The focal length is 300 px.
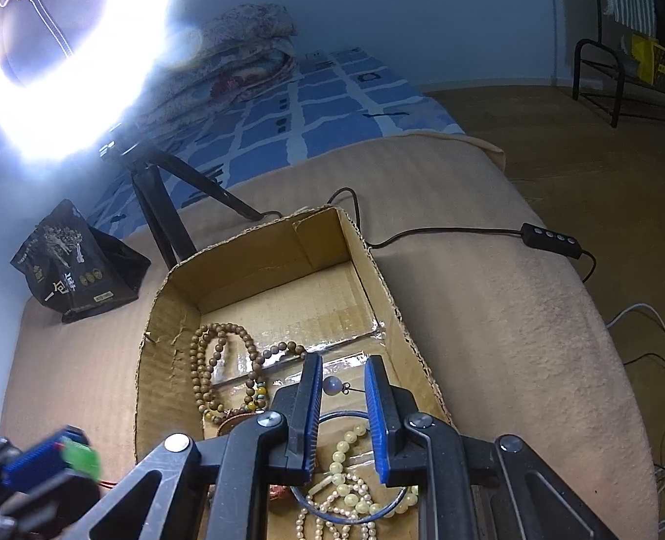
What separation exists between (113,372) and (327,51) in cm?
145.4

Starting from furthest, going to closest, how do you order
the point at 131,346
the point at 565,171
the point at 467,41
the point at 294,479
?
the point at 467,41 > the point at 565,171 > the point at 131,346 > the point at 294,479

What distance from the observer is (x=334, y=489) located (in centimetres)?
14.7

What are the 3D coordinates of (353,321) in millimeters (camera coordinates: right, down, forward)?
(15, 38, 222)

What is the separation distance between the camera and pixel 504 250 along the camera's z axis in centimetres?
23.3

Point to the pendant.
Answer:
(82,459)

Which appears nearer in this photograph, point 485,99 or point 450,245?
point 450,245

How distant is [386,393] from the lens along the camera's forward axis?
93 mm

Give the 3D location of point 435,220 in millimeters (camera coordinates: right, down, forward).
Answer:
(98, -48, 275)

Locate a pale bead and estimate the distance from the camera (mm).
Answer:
(333, 386), 120 mm

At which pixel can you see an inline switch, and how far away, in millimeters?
[550,239], 221 millimeters

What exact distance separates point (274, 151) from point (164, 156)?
29.2 centimetres

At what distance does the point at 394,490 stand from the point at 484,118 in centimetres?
133.7

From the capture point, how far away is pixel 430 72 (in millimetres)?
1244

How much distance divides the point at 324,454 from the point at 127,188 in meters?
0.867

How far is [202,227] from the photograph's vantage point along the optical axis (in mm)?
381

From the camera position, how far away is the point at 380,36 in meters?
1.098

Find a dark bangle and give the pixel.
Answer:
[351, 516]

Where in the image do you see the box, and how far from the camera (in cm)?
(170, 295), 23.5 cm

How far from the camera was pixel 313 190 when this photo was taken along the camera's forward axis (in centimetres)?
35.5

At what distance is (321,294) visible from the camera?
0.248 metres

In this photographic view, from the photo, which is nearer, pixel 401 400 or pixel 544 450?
pixel 401 400
